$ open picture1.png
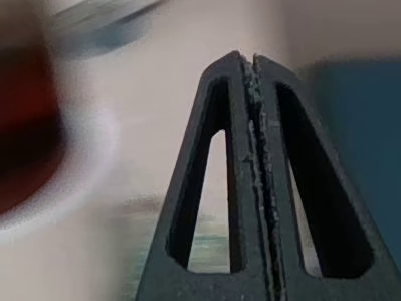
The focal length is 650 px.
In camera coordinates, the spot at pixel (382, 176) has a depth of 1.261 metres.
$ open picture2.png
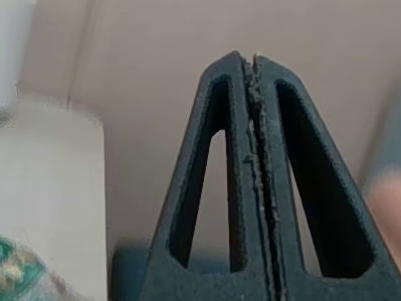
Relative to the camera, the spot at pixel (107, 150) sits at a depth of 1.468 metres.
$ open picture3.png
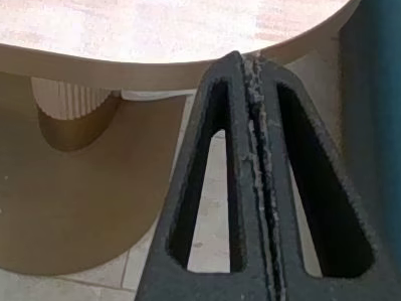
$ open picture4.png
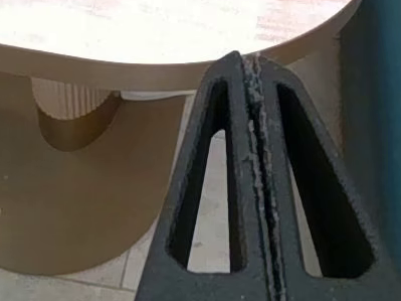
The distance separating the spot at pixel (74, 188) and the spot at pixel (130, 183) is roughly 0.091 metres.
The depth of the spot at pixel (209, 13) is 0.333 metres.
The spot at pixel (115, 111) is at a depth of 1.144 metres.
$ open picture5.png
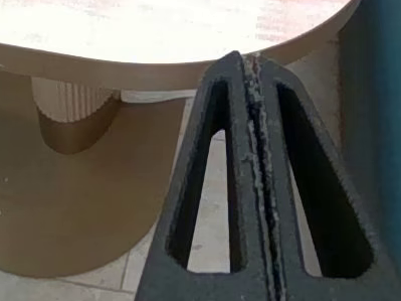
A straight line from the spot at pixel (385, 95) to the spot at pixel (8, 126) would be 0.663 metres long.
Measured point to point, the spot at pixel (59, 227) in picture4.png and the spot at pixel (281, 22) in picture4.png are 0.767 metres apart.
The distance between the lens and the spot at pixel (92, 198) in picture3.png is 1.063 metres.
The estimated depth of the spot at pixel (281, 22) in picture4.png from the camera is 0.335 metres.
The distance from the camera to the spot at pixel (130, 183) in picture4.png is 1.086 metres.
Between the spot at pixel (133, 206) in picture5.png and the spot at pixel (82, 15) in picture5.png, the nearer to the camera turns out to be the spot at pixel (82, 15) in picture5.png.
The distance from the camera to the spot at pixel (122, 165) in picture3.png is 1.102 metres.
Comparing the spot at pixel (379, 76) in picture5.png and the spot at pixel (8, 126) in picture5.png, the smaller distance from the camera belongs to the spot at pixel (379, 76) in picture5.png.
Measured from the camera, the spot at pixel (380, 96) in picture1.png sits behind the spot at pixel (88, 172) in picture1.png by 0.919 metres.
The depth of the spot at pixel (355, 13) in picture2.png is 1.412 metres.
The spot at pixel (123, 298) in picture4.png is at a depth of 1.000 metres.
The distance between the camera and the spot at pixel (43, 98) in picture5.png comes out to 1.026 metres.
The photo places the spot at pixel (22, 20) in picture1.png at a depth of 0.427 metres.
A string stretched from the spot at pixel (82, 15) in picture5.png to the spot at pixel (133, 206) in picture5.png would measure 0.758 metres.
